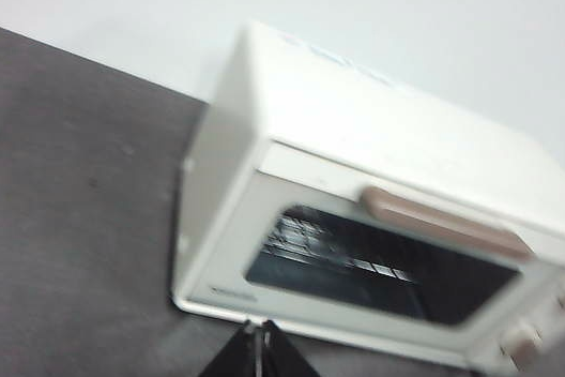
1. Hey, is the steamer within 11 cm of your fingertips right now?
no
